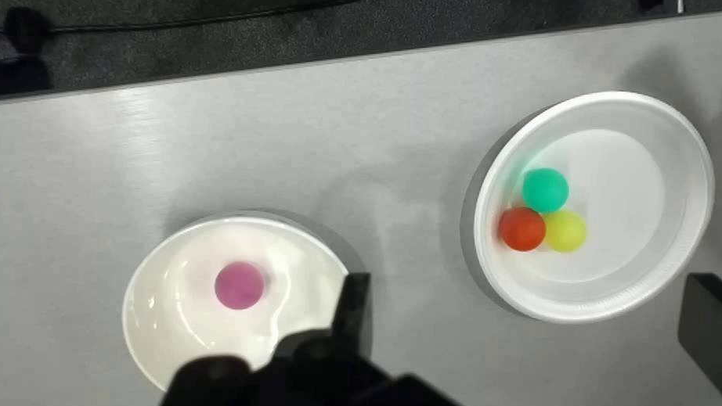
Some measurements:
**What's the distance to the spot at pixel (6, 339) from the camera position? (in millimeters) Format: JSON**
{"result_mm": 523}

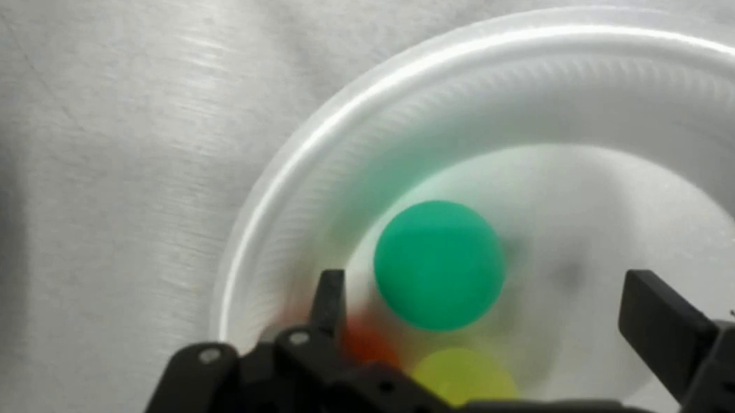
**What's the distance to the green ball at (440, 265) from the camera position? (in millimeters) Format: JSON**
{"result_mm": 168}

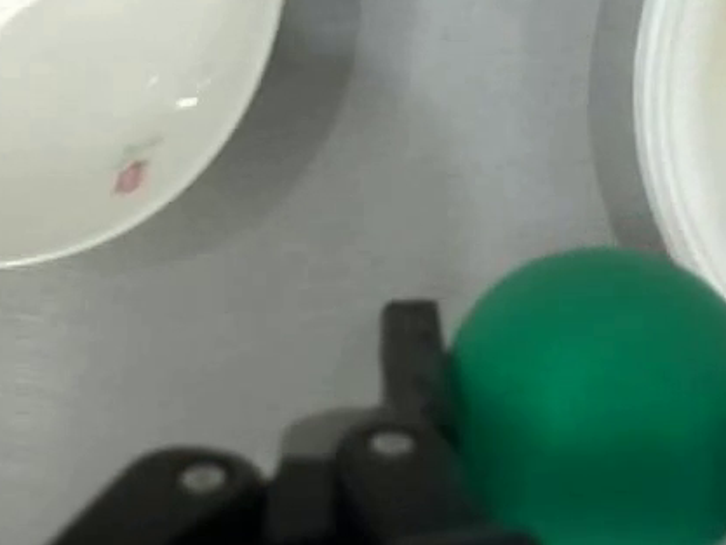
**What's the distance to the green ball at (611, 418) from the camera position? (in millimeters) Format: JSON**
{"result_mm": 142}

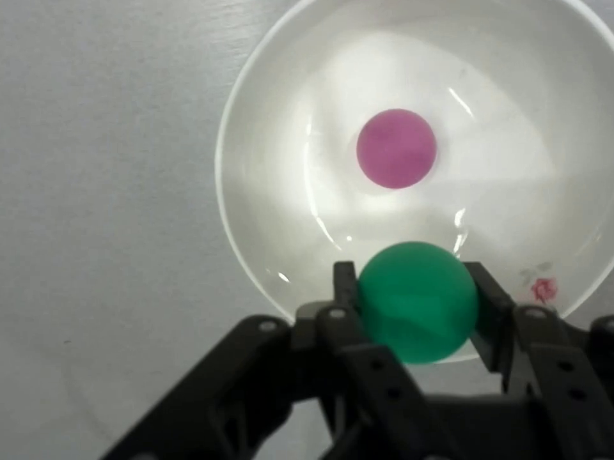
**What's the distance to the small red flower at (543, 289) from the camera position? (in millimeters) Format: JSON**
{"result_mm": 218}

